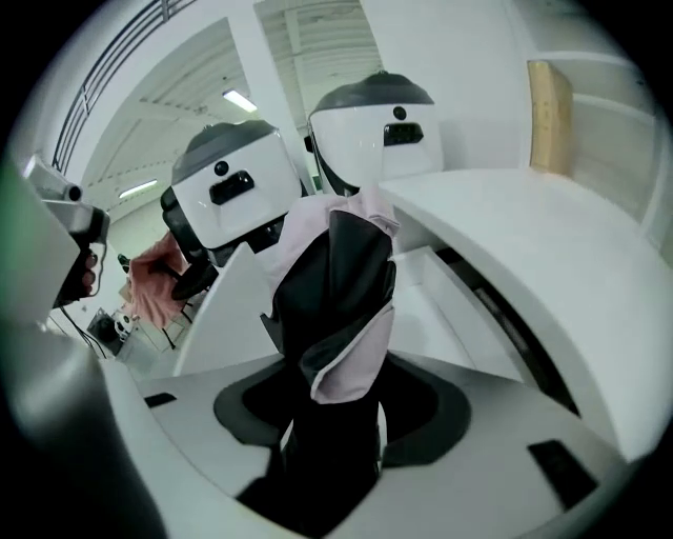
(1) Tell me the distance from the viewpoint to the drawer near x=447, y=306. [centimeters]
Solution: The picture puts the drawer near x=447, y=306 at a depth of 24.5 cm.
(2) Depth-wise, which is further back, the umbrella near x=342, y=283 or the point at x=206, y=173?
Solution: Between the point at x=206, y=173 and the umbrella near x=342, y=283, the one that lies farther from the camera is the point at x=206, y=173.
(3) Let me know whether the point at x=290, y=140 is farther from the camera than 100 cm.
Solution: no
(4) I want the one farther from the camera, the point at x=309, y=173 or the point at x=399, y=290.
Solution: Of the two, the point at x=309, y=173 and the point at x=399, y=290, the farther is the point at x=309, y=173.
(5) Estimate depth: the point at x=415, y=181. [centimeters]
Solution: The point at x=415, y=181 appears at a camera distance of 21.0 cm.
